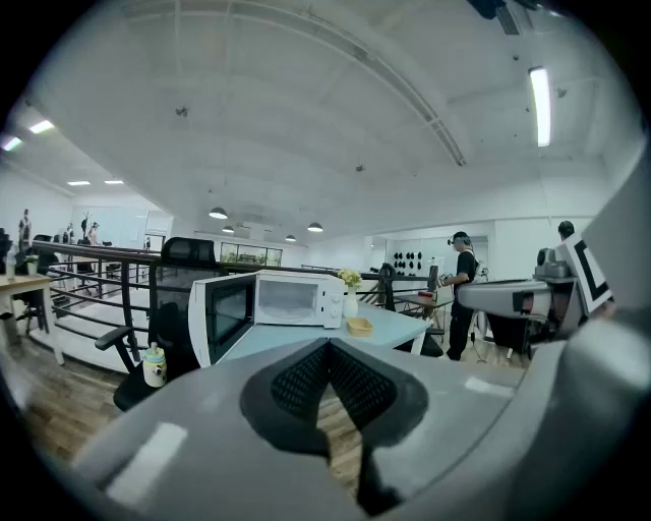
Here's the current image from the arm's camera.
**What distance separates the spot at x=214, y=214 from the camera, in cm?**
362.1 cm

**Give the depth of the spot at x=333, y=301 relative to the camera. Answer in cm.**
69.8 cm

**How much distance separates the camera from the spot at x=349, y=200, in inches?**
184.2 in

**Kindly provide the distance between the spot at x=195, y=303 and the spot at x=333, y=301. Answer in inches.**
21.1 in

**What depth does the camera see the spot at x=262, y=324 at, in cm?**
66.5 cm

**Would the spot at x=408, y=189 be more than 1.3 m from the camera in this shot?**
yep

